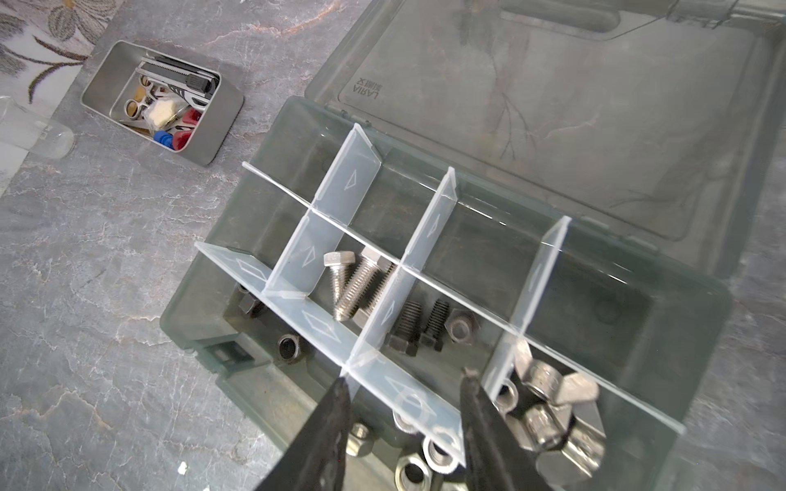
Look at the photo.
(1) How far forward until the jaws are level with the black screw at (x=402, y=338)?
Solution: roughly 7.9 cm
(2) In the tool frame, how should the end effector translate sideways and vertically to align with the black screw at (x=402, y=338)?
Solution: right by 0.1 cm, then down by 5.4 cm
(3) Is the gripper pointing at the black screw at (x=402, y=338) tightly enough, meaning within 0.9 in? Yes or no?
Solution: no
